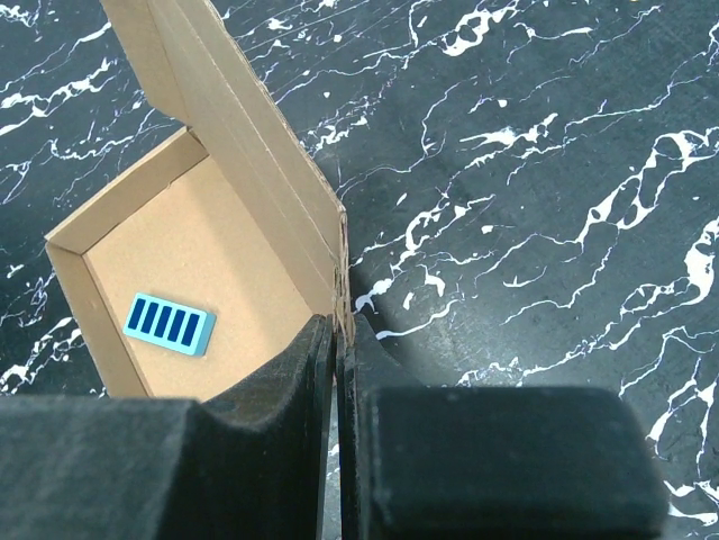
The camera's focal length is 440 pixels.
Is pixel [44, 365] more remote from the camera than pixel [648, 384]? Yes.
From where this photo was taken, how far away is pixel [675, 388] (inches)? 10
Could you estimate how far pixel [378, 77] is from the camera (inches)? 13
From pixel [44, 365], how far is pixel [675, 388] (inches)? 16
